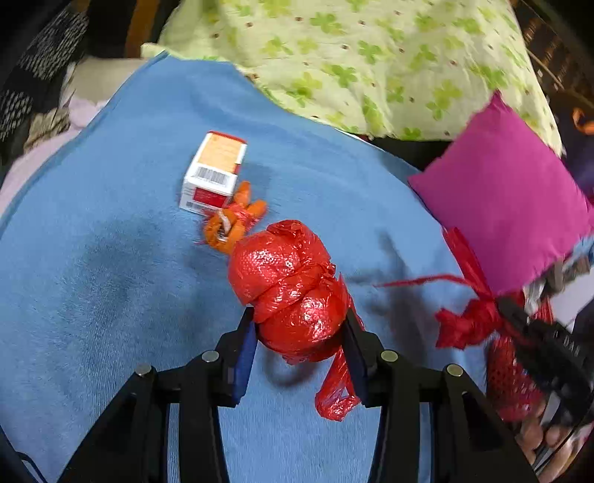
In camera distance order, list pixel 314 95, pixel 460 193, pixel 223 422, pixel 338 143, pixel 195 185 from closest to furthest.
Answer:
pixel 223 422, pixel 195 185, pixel 460 193, pixel 338 143, pixel 314 95

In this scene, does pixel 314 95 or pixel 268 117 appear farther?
pixel 314 95

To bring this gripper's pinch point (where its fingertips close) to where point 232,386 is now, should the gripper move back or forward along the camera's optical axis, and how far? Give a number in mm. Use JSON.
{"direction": "back", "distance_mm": 62}

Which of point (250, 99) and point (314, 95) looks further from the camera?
point (314, 95)

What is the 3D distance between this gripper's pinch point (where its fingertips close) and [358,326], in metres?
0.04

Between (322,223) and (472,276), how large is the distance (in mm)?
195

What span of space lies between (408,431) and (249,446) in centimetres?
15.0

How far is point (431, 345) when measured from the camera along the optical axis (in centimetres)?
24.9

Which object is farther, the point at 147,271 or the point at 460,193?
the point at 460,193

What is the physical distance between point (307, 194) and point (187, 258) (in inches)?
7.50

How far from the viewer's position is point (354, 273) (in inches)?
10.47

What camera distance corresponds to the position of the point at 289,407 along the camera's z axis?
0.526 ft

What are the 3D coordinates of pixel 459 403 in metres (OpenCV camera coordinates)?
(0.053, 0.048, 0.048)

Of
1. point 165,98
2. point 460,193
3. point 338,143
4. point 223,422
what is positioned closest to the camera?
point 223,422

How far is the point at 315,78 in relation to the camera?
1.870 ft

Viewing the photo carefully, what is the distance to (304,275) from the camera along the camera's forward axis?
118 millimetres

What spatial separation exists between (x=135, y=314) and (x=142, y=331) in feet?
0.05

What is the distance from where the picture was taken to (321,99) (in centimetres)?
59.9

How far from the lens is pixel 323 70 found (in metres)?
0.58

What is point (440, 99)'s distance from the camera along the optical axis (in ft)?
1.61

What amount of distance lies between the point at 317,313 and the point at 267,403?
10.9cm

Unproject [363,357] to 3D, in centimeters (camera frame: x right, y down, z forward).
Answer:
(2.5, 3.9, 7.8)

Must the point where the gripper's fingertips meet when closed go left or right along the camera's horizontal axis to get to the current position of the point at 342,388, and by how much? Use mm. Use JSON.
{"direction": "right", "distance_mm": 27}

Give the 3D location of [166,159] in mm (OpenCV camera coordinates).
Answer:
(-183, -135, 263)

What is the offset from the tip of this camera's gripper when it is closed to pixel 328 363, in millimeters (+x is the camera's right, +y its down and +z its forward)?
(30, 65, 65)

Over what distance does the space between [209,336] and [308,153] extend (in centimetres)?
35.3

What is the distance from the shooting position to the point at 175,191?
0.24 meters
